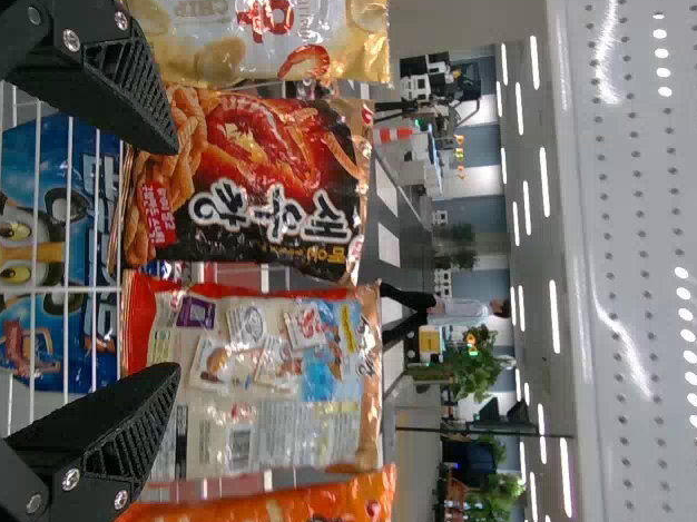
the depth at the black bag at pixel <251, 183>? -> around 349 mm
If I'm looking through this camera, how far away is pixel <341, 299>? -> around 396 mm
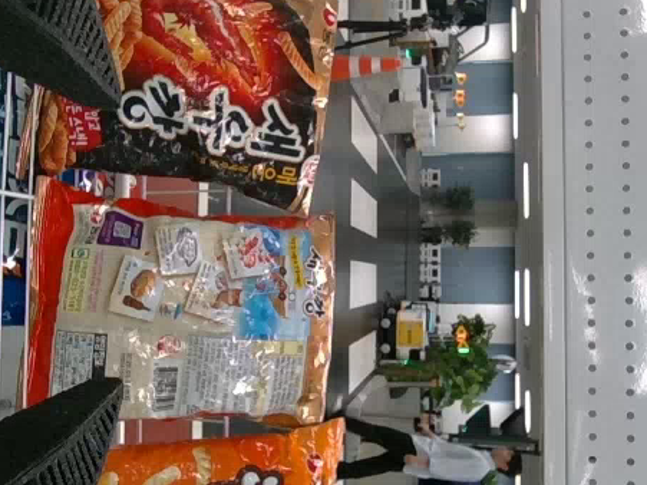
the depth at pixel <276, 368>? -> around 419 mm
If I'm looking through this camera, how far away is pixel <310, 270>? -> around 439 mm
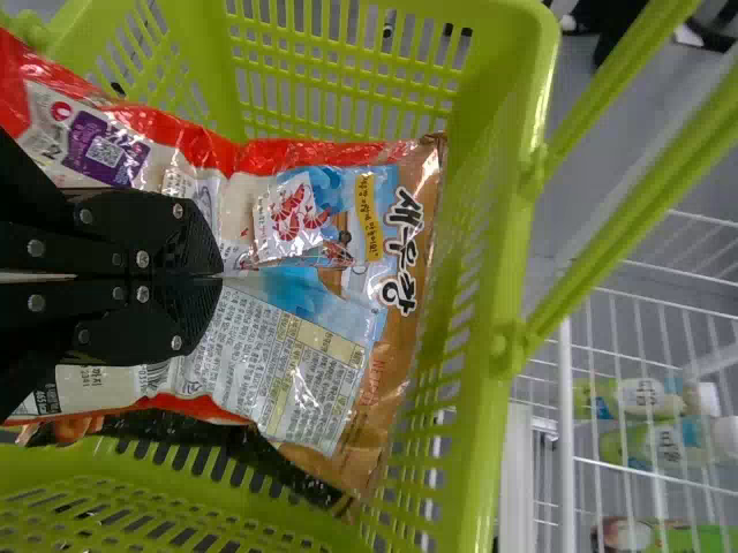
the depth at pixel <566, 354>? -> around 417 mm
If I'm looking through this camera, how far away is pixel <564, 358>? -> around 416 mm
